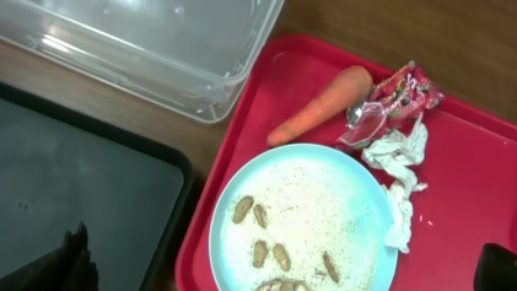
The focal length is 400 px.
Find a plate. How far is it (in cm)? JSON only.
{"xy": [351, 178], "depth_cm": 40.6}
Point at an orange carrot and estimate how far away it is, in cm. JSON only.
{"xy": [349, 90], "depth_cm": 41.2}
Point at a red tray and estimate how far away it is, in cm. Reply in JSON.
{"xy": [499, 173], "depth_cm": 46.1}
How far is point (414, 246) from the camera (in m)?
0.418
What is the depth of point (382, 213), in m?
0.401
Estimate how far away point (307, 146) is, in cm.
39.7
